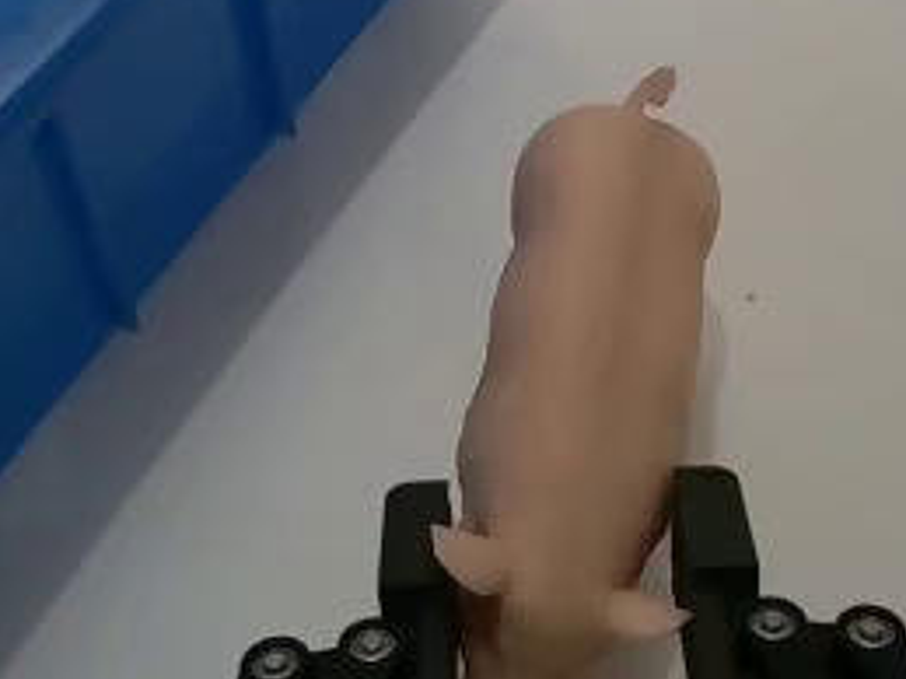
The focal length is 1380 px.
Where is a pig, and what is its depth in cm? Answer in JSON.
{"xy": [578, 418], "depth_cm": 16.9}
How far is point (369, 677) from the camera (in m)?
0.14
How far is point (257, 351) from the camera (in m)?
0.22
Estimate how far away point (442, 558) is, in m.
0.16
